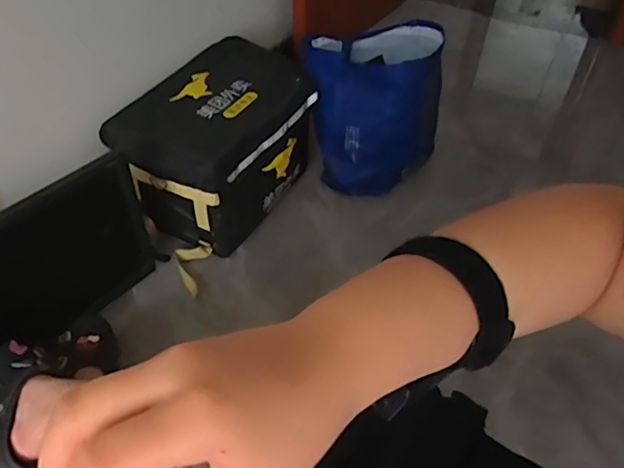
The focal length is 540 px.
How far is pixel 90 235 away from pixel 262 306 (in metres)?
0.448

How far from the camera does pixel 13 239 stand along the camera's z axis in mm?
870

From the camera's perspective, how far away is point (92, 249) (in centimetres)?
94.7

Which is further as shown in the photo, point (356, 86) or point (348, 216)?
point (348, 216)

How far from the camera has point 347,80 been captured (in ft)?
3.801

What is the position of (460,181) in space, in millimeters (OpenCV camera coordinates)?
(393, -140, 1435)

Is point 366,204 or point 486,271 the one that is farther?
point 366,204

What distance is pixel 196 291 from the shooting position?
1146 mm

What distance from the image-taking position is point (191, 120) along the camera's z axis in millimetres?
1086

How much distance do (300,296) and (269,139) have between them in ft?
1.227

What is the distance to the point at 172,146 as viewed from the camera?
104.4 centimetres

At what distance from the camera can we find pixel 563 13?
1954 mm

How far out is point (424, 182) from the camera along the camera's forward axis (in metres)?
1.405

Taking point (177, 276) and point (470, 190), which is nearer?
point (177, 276)

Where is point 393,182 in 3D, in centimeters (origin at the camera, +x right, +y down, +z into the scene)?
(20.7, -13.1, 137.4)

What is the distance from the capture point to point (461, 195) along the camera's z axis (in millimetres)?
1444

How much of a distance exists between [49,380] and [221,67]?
70.8 cm

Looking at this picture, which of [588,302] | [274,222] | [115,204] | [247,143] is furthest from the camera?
[274,222]

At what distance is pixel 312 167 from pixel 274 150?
0.205 m

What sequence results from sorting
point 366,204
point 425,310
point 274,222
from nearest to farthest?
point 425,310, point 274,222, point 366,204

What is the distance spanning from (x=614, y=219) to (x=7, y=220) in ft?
2.791

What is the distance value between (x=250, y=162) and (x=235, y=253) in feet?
0.677

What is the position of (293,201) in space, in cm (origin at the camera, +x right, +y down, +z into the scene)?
(-4.5, -7.7, 129.3)
